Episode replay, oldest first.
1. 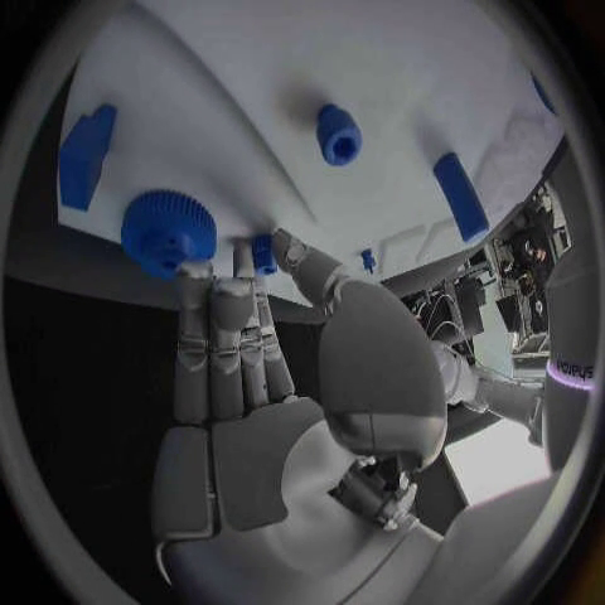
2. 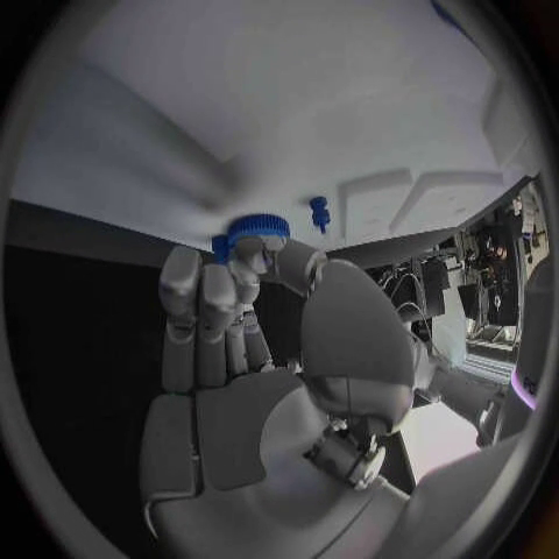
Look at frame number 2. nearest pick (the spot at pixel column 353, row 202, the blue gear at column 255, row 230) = spot at pixel column 353, row 202
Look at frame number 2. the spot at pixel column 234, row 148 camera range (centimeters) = 6.1
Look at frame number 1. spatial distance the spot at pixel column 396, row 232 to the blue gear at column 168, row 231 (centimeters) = 19.0
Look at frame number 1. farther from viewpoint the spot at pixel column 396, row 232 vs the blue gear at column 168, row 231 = spot at pixel column 396, row 232
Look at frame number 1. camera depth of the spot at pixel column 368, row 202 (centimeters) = 9.8
